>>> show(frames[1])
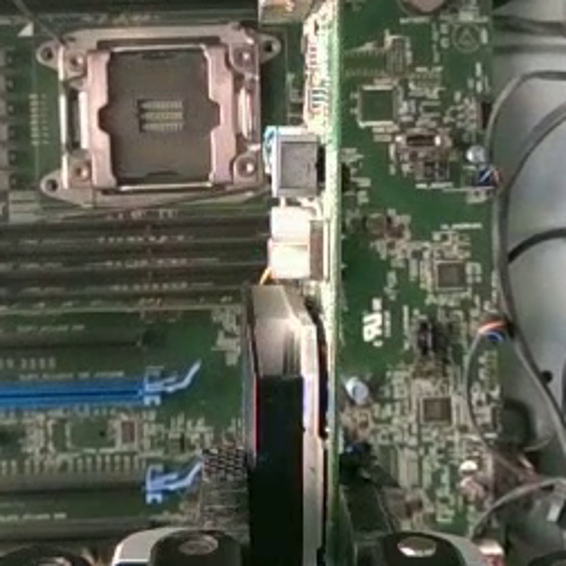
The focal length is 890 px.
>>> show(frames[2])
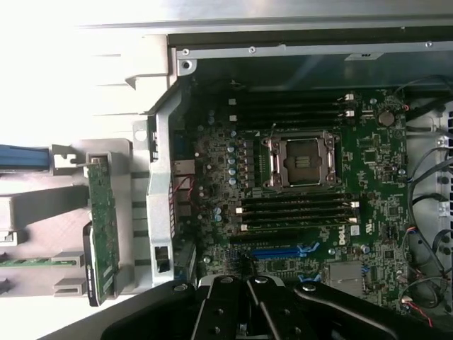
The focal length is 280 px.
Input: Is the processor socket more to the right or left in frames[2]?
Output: right
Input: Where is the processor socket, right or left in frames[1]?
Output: left
